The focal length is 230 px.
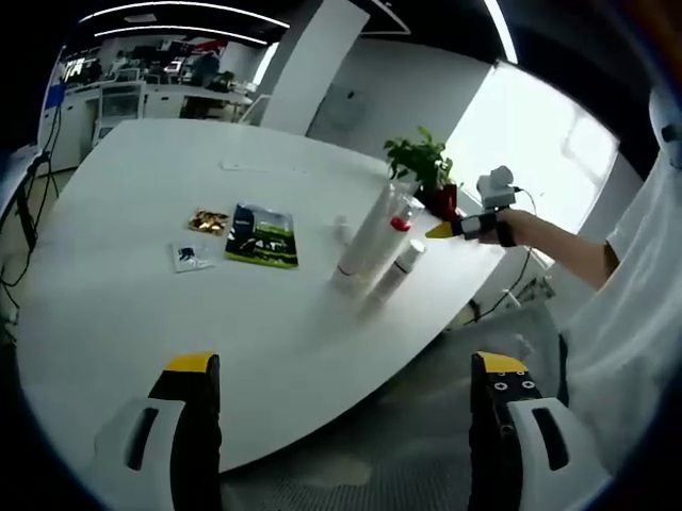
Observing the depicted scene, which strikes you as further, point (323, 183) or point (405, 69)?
point (405, 69)

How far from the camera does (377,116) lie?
2.697m

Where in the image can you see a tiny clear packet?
[188, 256]

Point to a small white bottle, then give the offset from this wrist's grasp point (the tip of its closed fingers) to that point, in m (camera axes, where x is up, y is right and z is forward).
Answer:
[391,273], offset (0.024, 0.071, 0.211)

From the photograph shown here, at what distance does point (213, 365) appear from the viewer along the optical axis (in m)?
0.086

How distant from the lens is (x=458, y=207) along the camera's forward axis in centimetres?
225.4

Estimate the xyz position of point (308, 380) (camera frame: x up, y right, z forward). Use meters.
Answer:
(-0.139, -0.041, 0.222)

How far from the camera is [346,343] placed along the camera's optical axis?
0.285 m

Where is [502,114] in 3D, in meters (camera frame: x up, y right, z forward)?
(1.577, 1.748, 1.686)

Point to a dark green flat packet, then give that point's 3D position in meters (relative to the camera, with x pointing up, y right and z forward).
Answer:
(261, 236), at (0.032, -0.142, 0.363)

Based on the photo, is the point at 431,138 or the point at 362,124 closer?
the point at 431,138

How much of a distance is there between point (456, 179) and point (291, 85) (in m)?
2.314

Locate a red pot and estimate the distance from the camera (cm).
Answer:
(444, 198), 106.0 cm

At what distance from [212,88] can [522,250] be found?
13.556 feet

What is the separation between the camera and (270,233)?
378 millimetres

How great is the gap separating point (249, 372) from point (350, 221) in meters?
0.433

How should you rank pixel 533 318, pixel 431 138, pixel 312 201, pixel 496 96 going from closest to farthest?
pixel 533 318 < pixel 312 201 < pixel 431 138 < pixel 496 96

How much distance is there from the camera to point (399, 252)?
21.92 inches

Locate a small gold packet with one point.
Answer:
(208, 221)

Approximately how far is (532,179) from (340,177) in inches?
85.58

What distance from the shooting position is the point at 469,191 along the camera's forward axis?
2191mm

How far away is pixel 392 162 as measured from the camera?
40.98 inches

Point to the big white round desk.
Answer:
(128, 309)
